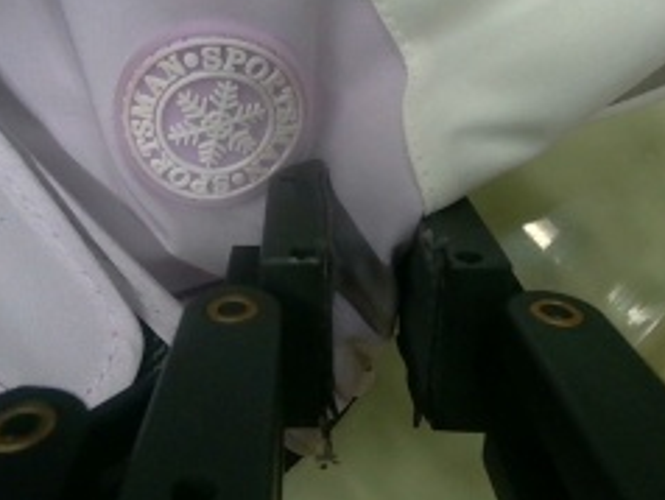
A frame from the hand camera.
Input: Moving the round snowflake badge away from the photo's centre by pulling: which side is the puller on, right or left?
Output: Left
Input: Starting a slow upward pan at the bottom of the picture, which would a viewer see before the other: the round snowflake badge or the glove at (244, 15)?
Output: The round snowflake badge
